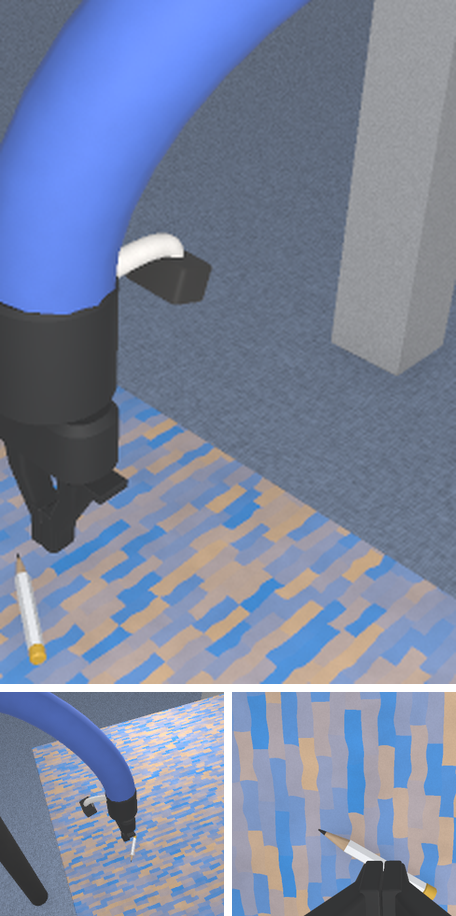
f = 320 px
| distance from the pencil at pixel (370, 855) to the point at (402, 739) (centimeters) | 8 |
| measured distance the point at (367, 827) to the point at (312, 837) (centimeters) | 4 |
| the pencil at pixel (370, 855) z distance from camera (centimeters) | 22 |
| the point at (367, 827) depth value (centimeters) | 22 |
